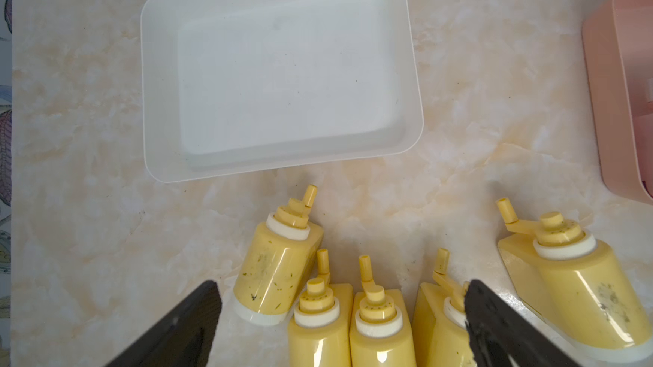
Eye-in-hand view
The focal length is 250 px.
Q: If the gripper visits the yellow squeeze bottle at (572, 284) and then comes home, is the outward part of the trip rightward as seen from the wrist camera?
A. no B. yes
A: B. yes
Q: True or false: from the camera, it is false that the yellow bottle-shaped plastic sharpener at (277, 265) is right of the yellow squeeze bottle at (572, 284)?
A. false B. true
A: B. true
